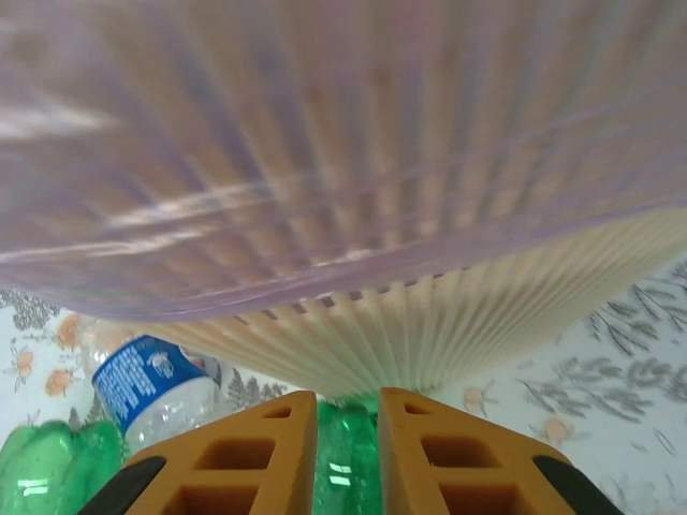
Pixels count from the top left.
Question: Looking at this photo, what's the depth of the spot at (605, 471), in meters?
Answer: 0.230 meters

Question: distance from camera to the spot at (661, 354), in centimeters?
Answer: 25.1 centimeters

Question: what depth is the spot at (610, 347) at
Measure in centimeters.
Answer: 25.7 centimeters

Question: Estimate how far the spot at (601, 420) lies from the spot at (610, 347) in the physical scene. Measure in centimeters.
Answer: 4.4 centimeters

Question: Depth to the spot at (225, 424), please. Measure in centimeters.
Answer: 7.5 centimeters

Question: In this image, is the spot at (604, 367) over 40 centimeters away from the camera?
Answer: no

